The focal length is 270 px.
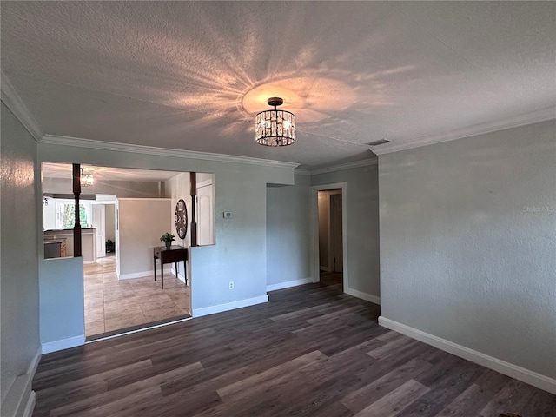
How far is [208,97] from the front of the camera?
6.45 ft

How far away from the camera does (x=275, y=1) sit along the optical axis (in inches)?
42.8

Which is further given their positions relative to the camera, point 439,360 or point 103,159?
point 103,159

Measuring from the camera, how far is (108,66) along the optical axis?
1.53 meters

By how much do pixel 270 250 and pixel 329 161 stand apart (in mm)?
2095

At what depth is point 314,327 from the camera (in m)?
3.59

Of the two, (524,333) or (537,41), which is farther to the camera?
(524,333)

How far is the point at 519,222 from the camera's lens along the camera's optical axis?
2.49 meters

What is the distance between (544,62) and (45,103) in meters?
3.38

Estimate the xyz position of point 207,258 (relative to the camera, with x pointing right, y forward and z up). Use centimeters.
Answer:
(-107, 403, -75)

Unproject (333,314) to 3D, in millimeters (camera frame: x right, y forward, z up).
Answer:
(832, 4027, -1591)

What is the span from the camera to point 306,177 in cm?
576

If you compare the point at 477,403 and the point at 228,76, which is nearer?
the point at 228,76

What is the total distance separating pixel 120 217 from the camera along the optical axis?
6219 mm

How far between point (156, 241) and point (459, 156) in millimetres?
6415

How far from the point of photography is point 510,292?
8.31 ft

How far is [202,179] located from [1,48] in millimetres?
3381

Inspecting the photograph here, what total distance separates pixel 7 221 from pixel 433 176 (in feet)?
13.0

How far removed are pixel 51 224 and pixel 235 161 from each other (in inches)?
337

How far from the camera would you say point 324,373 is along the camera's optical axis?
2.55 m

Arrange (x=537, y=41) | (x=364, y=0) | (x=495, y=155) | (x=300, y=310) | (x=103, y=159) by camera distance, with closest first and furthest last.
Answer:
(x=364, y=0)
(x=537, y=41)
(x=495, y=155)
(x=103, y=159)
(x=300, y=310)

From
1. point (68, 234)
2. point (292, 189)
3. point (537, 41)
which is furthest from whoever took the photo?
point (68, 234)

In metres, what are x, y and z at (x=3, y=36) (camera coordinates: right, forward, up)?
(-1.30, 1.27, 0.81)
